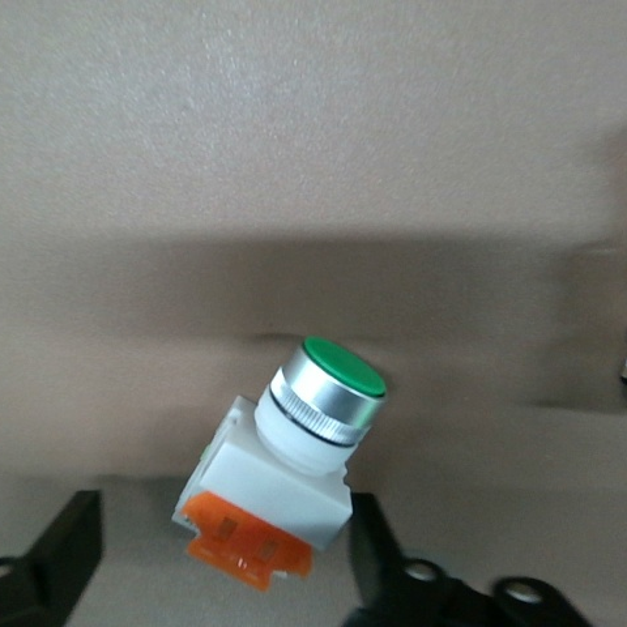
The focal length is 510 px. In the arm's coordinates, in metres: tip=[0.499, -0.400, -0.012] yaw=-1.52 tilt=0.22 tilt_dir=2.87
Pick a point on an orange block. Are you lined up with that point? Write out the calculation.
Orange block: at (237, 542)
Spot straight below the gripper: (225, 510)
Error right in the image ≈ 0.008 m
Error up in the image ≈ 0.016 m (measured in the arm's xy plane; from this camera angle, the point appears below the landing spot)
Image right, in the arm's axes = (cos(yaw), sin(yaw)) = (cos(-1.52), sin(-1.52)) = (0.051, -0.999)
Image up, in the arm's axes = (-sin(yaw), cos(yaw)) = (0.999, 0.051)
Move = error right · image right + error up · image up = 0.008 · (0.051, -0.999) + 0.016 · (0.999, 0.051) = (0.016, -0.007) m
Goal = tip + move = (0.499, -0.400) + (0.016, -0.007) = (0.515, -0.407) m
Length of the move = √(0.016² + (-0.007)²) = 0.017 m
Lined up (within 0.02 m)? 0.017 < 0.02, so yes
